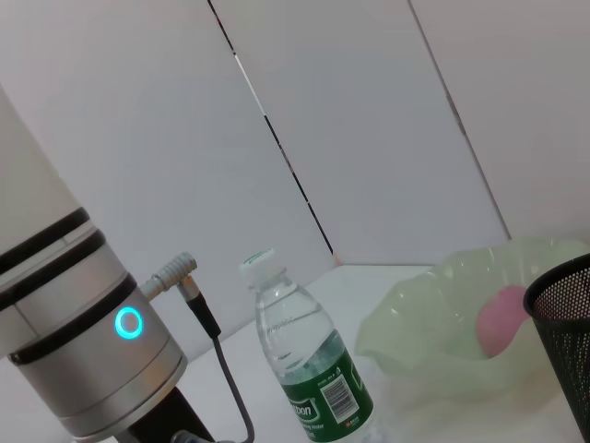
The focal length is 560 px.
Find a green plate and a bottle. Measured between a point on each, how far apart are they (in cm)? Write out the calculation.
Green plate: pixel (442, 323), depth ≈ 55.2 cm
Bottle: pixel (309, 365), depth ≈ 41.8 cm
Difference across the image ≈ 13.4 cm
Depth difference = 55.2 - 41.8 = 13.4 cm
Total distance = √(difference across the image² + depth difference²) = √(13.4² + 13.4²) = 19.0 cm
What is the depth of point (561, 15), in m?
0.455
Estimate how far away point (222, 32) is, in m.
0.906
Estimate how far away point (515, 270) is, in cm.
54.2
